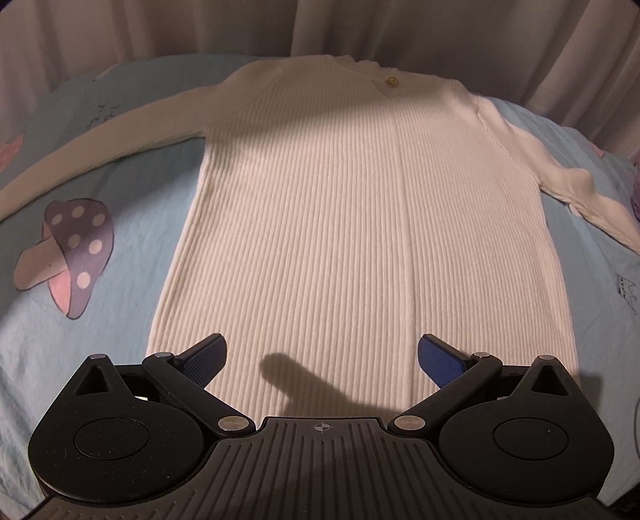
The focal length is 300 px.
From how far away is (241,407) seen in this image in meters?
0.155

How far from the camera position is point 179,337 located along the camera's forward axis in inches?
6.76

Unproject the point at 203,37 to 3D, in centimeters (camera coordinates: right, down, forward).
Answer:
(-21.4, -40.9, 39.1)

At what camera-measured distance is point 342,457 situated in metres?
0.051

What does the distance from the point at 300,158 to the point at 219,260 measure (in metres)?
0.120

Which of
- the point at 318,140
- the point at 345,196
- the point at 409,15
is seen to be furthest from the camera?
the point at 409,15

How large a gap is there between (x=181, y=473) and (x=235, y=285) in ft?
0.511

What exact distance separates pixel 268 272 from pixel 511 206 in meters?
0.242

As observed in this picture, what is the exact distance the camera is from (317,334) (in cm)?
18.1

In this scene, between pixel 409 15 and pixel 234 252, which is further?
pixel 409 15

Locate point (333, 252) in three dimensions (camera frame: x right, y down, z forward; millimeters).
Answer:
(8, -8, 211)

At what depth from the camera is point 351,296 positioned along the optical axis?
0.196m

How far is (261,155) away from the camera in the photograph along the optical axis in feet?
0.839

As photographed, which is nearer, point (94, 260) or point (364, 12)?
point (94, 260)

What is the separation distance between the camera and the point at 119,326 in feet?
0.572

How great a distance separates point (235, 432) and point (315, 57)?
0.451m

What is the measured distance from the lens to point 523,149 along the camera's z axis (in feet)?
1.020

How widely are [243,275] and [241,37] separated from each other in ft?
1.540

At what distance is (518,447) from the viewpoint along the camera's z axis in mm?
45

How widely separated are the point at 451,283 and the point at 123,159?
1.111 ft

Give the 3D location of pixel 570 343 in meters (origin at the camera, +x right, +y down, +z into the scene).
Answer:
(0.213, 0.068, 0.184)

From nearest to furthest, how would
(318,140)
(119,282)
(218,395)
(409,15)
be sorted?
1. (218,395)
2. (119,282)
3. (318,140)
4. (409,15)
